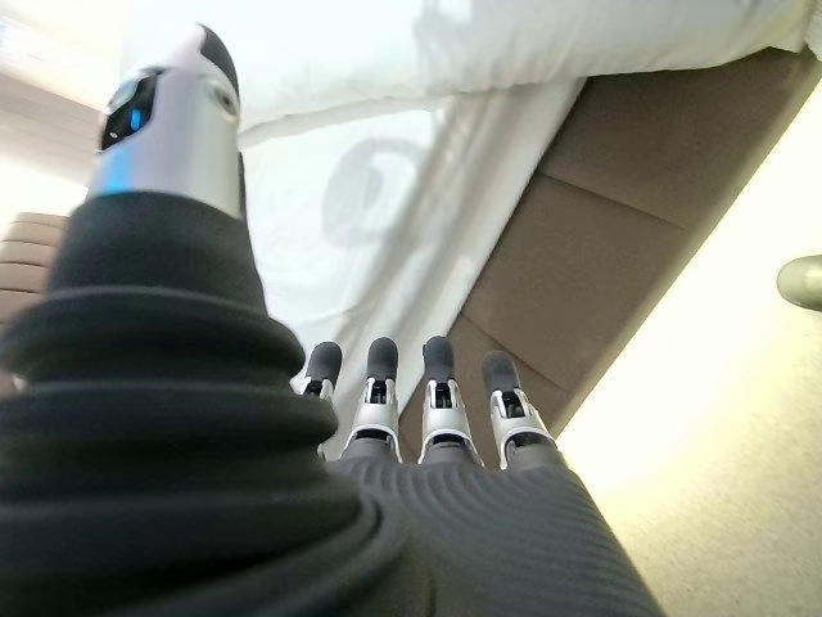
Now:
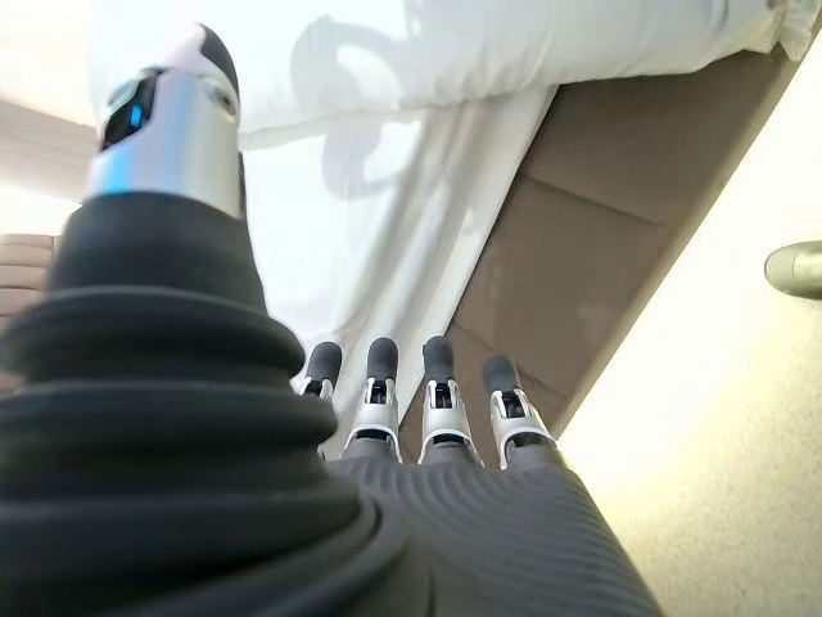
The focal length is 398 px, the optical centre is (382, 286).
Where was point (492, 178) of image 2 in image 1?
[510, 171]
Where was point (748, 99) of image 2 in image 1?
[770, 104]
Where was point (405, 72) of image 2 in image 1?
[433, 57]
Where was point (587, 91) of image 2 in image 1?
[610, 91]
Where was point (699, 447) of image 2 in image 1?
[700, 455]
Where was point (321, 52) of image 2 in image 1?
[351, 35]
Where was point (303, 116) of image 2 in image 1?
[327, 100]
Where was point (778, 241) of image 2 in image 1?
[794, 254]
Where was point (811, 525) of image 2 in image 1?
[809, 536]
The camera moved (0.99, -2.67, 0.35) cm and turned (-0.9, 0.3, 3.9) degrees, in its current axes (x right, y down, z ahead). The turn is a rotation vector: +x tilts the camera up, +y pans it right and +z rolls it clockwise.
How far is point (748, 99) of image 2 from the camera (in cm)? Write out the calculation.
Match in image 1: (770, 104)
Lens distortion: too large to triangulate
Estimated depth ≈ 35.7 cm
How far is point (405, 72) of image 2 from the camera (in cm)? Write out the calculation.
Match in image 1: (433, 57)
Lens distortion: small
Corrected for the turn = (433, 57) rotated by (0.9, -0.3, -3.9) degrees = (415, 46)
Shift in y = 46 − 72 = -26 px
Pixels from centre = 46 − 286 = -240 px
Depth = (focal length × move down − pixels from centre × move ahead) / shift = (398 × (-2.67) − (-240) × 0.35) / (-26) = (-1062.66 − (-84)) / (-26) = -978.66 / (-26) = 37.6 cm
